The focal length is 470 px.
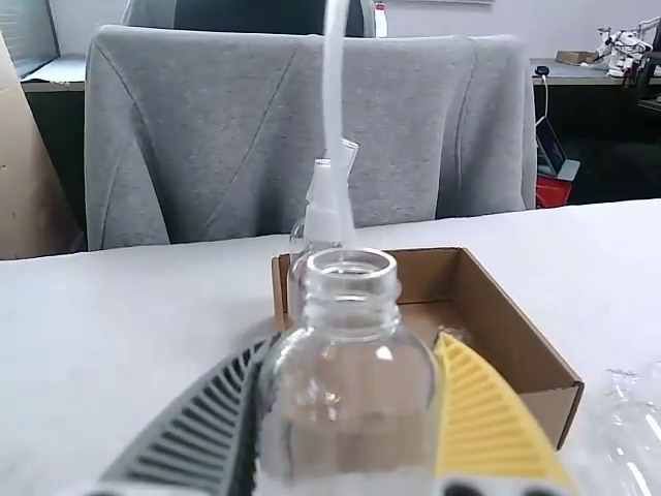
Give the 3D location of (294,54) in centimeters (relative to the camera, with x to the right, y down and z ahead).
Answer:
(-3.5, -18.3, 44.2)

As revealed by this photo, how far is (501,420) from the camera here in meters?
0.09

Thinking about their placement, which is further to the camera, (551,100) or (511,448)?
(551,100)

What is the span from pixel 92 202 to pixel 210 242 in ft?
0.39

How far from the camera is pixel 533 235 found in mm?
495

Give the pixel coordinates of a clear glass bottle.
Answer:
[349,350]

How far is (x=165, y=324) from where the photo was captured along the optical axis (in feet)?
1.14

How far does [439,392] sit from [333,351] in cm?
2.4

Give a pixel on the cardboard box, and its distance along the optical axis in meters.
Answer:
[516, 341], 0.275 meters

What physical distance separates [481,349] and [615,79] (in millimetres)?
1795

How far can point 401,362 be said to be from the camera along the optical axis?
100 mm

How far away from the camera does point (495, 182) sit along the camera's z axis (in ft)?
1.88

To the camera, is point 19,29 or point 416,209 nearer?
point 416,209

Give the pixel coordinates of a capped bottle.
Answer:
(322, 212)

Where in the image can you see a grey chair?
[207,134]

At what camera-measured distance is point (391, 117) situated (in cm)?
48.9

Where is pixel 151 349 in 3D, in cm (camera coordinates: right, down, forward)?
(-12.4, 7.0, 32.2)

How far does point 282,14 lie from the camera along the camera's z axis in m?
0.78

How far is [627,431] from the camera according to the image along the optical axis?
0.26 metres

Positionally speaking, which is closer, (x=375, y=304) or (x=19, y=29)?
(x=375, y=304)

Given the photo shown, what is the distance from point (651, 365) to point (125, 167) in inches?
18.03
